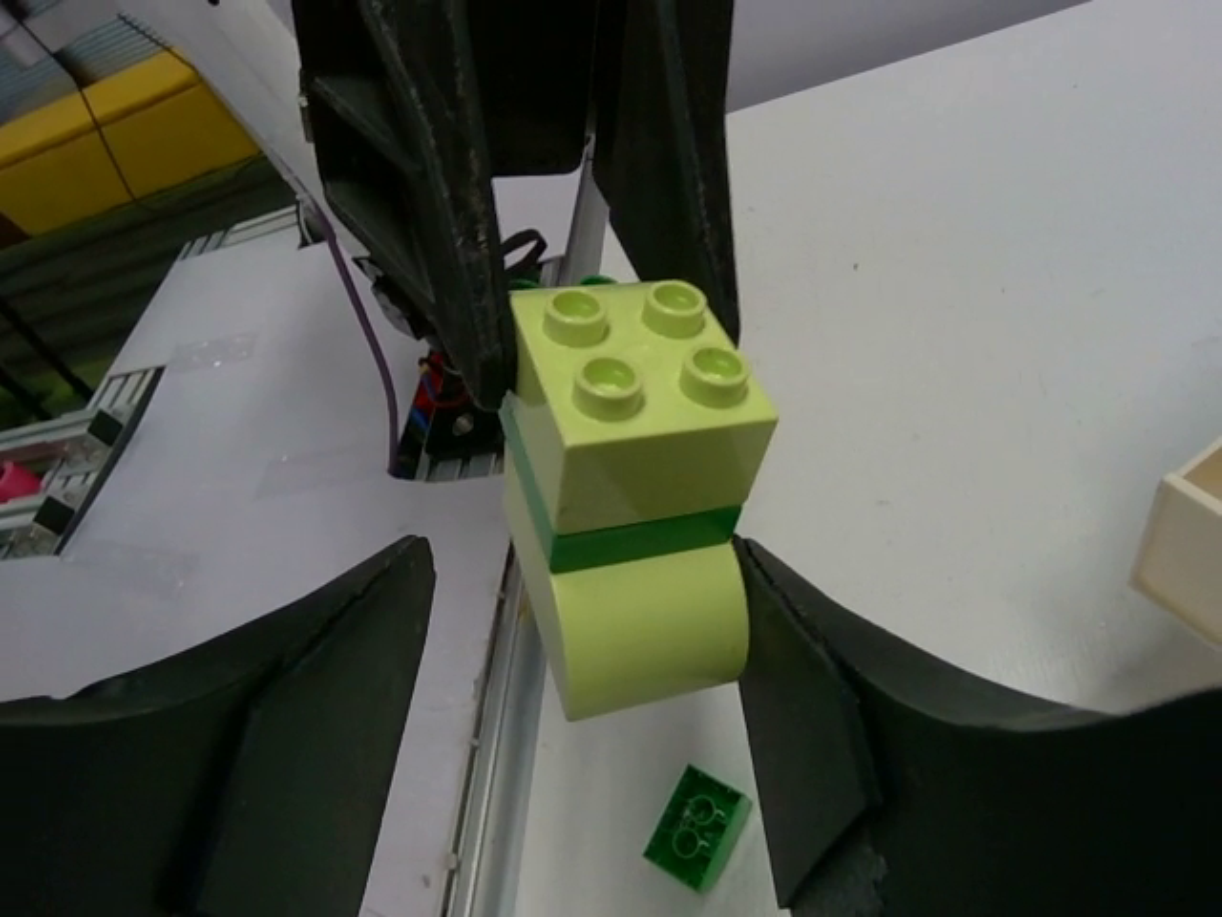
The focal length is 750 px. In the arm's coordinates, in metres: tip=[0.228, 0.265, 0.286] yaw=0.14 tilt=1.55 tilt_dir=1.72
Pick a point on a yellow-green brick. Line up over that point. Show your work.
Yellow-green brick: pixel (642, 411)
Going straight down, the gripper lands at: (579, 553)
Offset right in the image: about 0.027 m
Offset up in the image: about -0.009 m (measured parallel to the ground, though from here the point appears above the landing spot)
Image right, in the arm's axes = (cos(yaw), sin(yaw)) = (cos(0.14), sin(0.14)) = (0.990, 0.140)
Image up, in the arm's axes = (-sin(yaw), cos(yaw)) = (-0.140, 0.990)
Move = offset right * image right + offset up * image up = 0.027 * (0.990, 0.140) + (-0.009) * (-0.140, 0.990) = (0.028, -0.005) m
Goal = tip + move = (0.228, 0.265) + (0.028, -0.005) = (0.256, 0.260) m
Distance to move = sqrt(0.028^2 + (-0.005)^2) = 0.028 m
Lined up before moving (within 0.02 m)? 0.028 >= 0.02, so no
